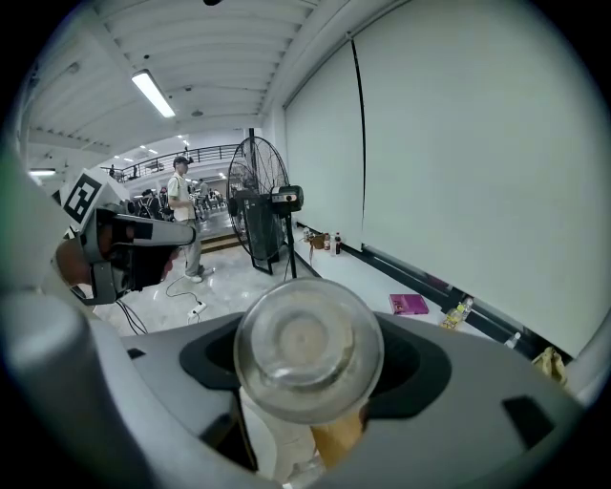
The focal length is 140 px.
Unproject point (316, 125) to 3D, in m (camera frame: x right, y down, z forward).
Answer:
(0.089, -1.365, 1.407)

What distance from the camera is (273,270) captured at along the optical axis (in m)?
2.033

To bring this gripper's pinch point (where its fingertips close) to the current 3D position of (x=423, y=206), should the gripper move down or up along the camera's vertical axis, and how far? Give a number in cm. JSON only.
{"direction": "up", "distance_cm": 26.9}

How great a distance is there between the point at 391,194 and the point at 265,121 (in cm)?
298.0

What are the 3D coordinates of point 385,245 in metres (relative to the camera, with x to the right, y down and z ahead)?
(0.581, 0.018, 1.028)

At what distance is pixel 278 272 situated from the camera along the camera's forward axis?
6.522ft

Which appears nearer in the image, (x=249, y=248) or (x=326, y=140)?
(x=326, y=140)

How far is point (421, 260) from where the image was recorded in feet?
2.559

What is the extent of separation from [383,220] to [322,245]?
2.663 ft

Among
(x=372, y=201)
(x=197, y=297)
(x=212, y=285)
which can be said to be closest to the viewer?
(x=372, y=201)

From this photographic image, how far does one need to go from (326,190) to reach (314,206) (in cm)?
34.9

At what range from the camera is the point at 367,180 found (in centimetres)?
104.0

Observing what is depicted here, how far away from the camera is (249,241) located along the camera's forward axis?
76.65 inches

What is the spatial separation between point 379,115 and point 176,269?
11.355ft

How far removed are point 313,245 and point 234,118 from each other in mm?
3278

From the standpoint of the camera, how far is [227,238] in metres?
3.010

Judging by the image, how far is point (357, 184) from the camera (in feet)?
3.740

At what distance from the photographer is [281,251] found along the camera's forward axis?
8.439 feet

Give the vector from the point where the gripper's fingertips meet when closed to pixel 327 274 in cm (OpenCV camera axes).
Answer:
(20.5, 26.8, 136.5)

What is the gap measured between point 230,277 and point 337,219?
1644 mm

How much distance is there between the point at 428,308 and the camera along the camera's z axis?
2.415 feet

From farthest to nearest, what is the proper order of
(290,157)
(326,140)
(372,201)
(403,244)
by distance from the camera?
1. (290,157)
2. (326,140)
3. (372,201)
4. (403,244)

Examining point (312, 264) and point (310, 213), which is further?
point (310, 213)

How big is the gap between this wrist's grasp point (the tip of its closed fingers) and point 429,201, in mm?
941

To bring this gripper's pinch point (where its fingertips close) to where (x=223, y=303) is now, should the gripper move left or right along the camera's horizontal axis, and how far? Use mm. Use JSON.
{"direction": "left", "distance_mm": 957}

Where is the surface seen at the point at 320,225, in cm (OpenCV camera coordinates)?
(14.8, -22.7, 184.7)

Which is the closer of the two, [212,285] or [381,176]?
[381,176]
